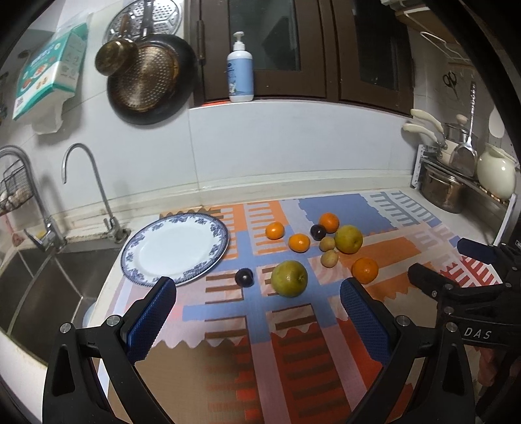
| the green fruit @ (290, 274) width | 4.8 centimetres. |
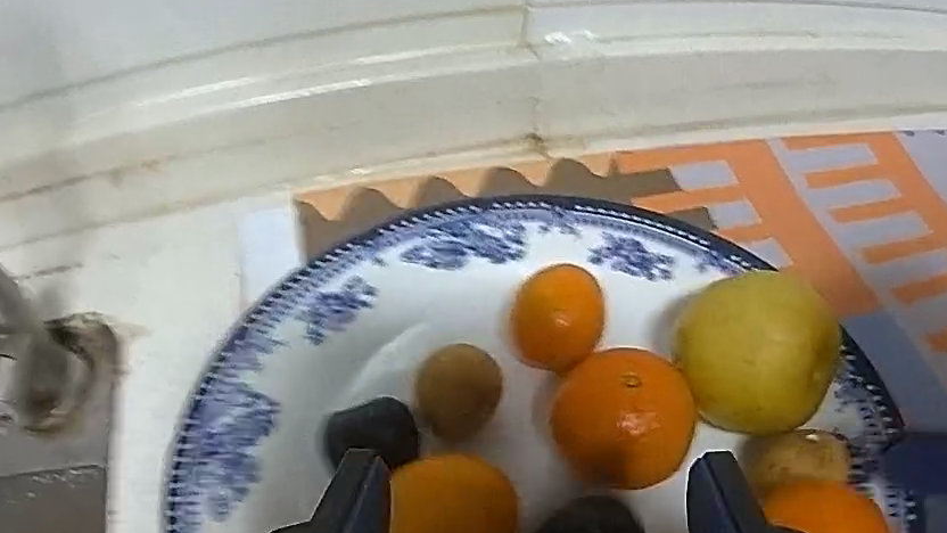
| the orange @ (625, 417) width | 3.9 centimetres. |
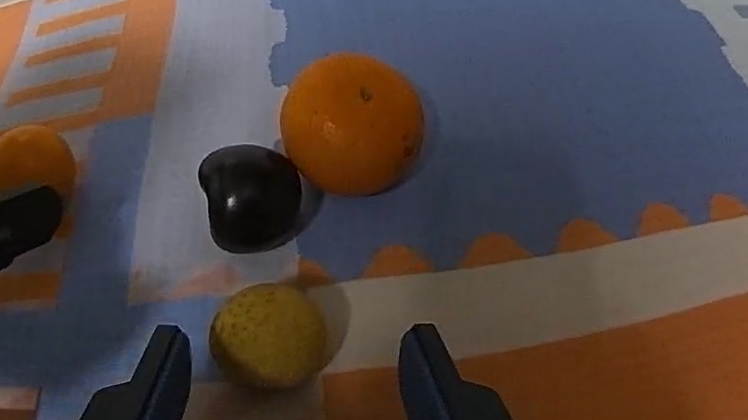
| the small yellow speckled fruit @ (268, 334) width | 2.7 centimetres. |
